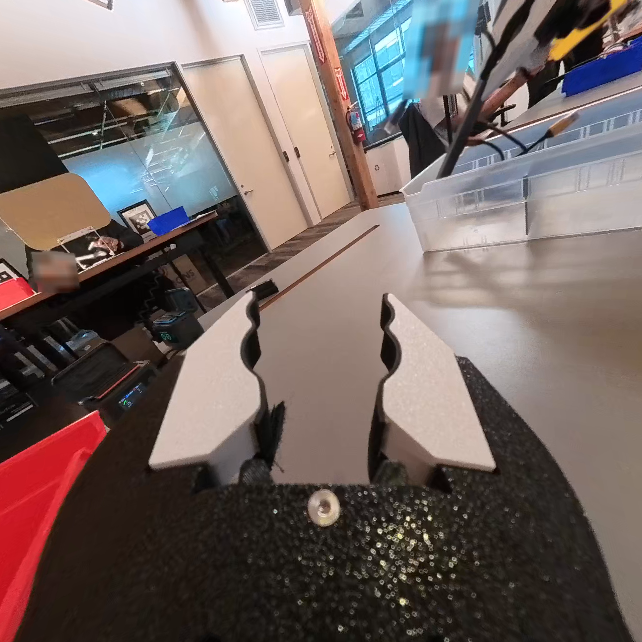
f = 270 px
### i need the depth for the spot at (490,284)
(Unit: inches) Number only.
11.8

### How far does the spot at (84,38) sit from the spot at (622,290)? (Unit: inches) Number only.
176.5

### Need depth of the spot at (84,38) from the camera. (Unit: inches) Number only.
104.2

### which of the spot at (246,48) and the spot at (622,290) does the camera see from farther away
spot at (246,48)

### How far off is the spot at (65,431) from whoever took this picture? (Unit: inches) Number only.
6.5

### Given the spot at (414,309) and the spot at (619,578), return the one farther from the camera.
spot at (414,309)

